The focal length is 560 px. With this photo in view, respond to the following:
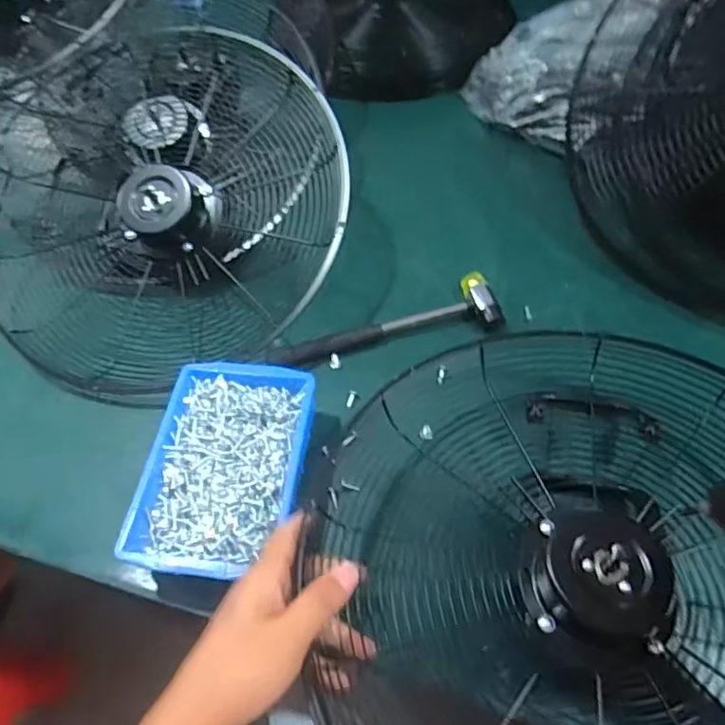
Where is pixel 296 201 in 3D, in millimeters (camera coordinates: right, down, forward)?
(-81, -199, 688)

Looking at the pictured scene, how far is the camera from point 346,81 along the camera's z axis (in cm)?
94.6

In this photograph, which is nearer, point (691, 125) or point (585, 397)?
point (585, 397)

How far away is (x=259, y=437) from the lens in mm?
532

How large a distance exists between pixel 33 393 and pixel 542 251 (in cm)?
62.8

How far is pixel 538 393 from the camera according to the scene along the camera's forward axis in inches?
22.33

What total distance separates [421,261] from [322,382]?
0.224 meters

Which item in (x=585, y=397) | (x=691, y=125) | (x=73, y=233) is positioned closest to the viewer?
(x=585, y=397)

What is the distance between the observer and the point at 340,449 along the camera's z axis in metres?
0.557

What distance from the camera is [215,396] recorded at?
0.550 m

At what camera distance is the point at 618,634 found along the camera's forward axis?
0.388 meters

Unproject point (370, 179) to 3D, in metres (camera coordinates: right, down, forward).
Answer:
(0.012, -0.265, 0.807)

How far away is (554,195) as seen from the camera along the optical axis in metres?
0.771

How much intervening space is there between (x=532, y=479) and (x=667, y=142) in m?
0.482

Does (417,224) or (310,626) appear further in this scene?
(417,224)

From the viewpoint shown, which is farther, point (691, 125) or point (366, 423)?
point (691, 125)

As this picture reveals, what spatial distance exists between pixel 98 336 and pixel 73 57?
0.445m

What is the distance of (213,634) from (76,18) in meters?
0.847

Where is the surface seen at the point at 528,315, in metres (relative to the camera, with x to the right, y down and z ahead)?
(0.194, -0.055, 0.653)

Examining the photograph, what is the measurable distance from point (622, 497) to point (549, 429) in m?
0.104

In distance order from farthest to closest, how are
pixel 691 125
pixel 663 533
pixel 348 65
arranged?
pixel 348 65, pixel 691 125, pixel 663 533

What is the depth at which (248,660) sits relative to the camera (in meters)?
0.329

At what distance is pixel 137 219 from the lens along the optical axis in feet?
2.088
